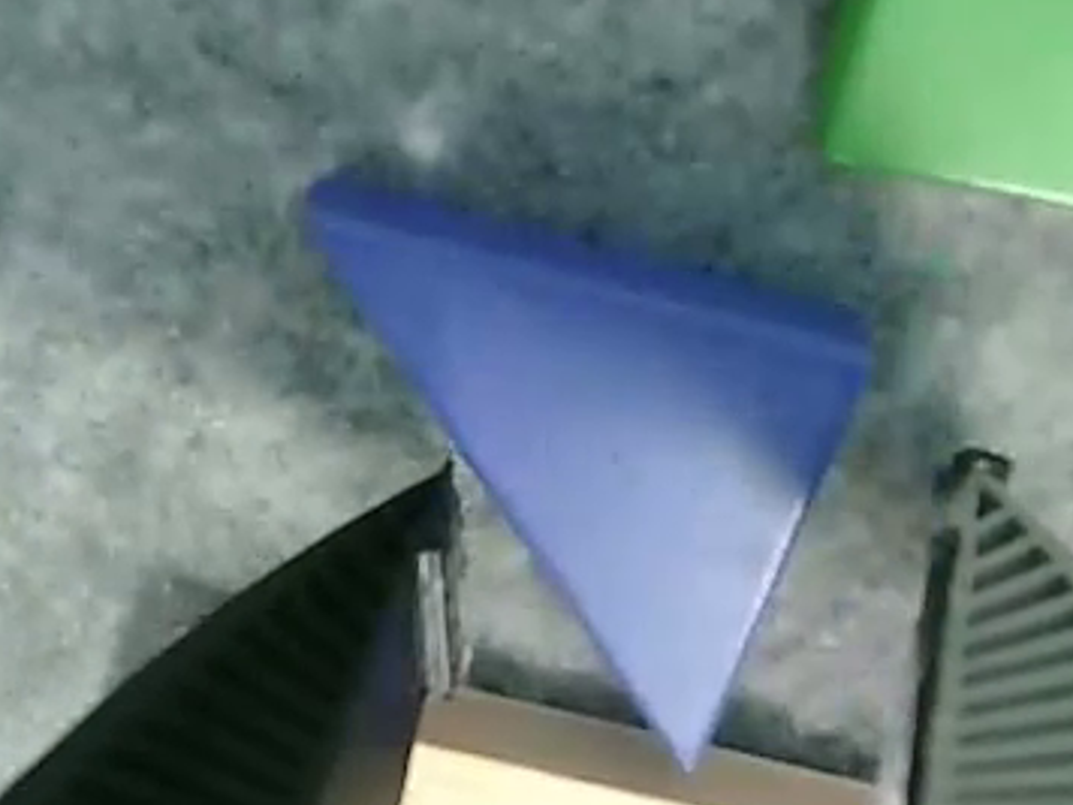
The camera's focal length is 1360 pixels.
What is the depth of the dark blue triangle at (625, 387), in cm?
11.8
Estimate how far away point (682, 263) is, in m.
0.116
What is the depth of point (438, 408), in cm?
11.7
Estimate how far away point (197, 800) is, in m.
0.090
